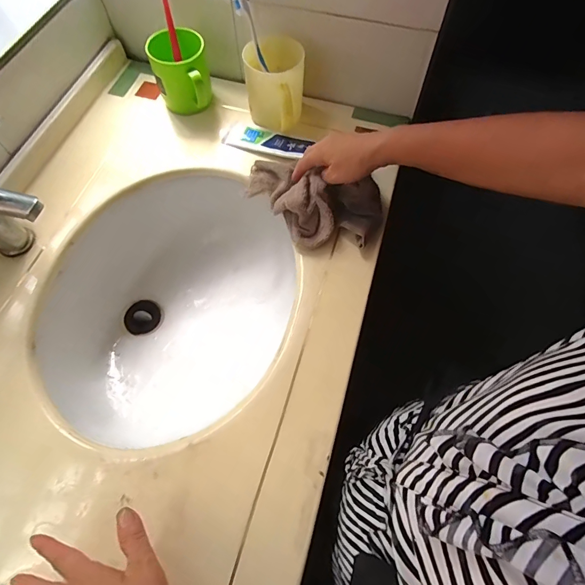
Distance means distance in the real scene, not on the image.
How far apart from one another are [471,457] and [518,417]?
0.115 feet

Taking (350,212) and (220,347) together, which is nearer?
(350,212)

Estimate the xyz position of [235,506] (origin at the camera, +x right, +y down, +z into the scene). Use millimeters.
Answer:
(-58, 219, 392)

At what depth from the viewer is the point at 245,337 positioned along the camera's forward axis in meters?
0.632

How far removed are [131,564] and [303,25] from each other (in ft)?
2.259

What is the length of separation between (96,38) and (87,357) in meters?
0.542

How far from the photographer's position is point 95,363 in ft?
1.986

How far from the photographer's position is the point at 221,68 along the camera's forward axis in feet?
2.115

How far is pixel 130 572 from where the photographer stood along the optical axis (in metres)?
0.300

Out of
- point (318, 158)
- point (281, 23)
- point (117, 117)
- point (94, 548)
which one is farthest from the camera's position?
point (117, 117)

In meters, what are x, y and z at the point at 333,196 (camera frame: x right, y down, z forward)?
(0.055, -0.129, 0.515)

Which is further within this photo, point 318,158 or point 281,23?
point 281,23

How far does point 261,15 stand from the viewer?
1.874 ft

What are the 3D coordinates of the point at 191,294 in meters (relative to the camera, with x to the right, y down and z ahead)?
(-0.178, 0.004, 0.676)

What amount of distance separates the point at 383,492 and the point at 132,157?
2.154ft

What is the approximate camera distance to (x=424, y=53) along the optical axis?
1.814 ft

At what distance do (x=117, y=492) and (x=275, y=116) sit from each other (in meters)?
0.529

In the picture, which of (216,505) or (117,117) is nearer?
(216,505)

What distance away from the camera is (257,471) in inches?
15.78

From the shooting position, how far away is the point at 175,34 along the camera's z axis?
0.581 metres

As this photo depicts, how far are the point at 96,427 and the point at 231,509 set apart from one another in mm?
257

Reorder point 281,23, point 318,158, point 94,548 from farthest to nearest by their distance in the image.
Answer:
point 281,23, point 318,158, point 94,548

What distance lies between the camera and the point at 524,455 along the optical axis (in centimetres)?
19.5
